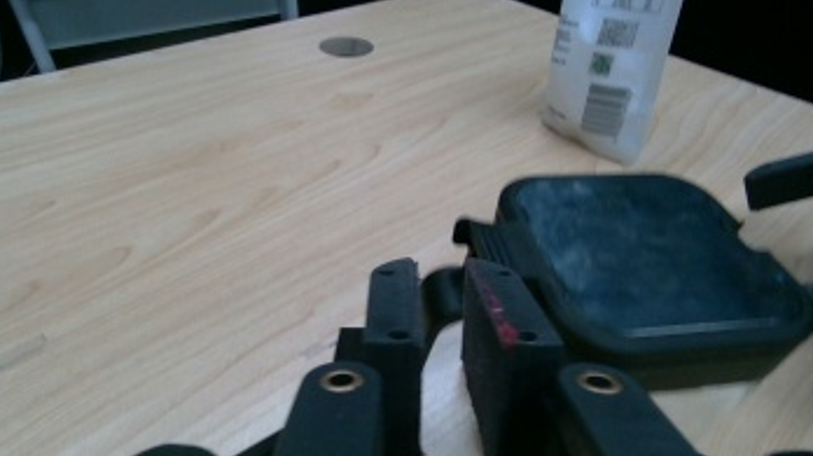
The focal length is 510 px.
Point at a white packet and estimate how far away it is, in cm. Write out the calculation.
Location: (615, 31)
Opposite edges: (554, 52), (660, 80)
Size in the image = √((660 − 554)² + (80 − 52)²) = 110 px
Physical size ≈ 6.7 cm
Depth = focal length × physical size ÷ size in the image = 510 × 6.7 ÷ 110 = 31.1 cm
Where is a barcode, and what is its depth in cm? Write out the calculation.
Location: (608, 99)
Opposite edges: (600, 135), (610, 87)
Size in the image = √((610 − 600)² + (135 − 87)²) = 49 px
Physical size ≈ 3.0 cm
Depth = focal length × physical size ÷ size in the image = 510 × 3.0 ÷ 49 = 31.2 cm
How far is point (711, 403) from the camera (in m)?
0.210
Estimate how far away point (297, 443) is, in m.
0.060
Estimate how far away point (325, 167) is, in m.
0.320
